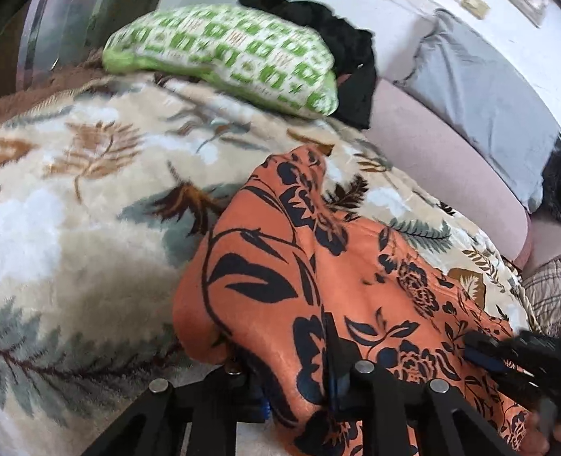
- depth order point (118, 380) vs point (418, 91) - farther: point (418, 91)
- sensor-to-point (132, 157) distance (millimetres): 221
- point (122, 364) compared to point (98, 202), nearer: point (122, 364)
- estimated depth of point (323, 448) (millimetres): 66
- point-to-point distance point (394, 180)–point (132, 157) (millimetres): 455
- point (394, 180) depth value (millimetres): 463
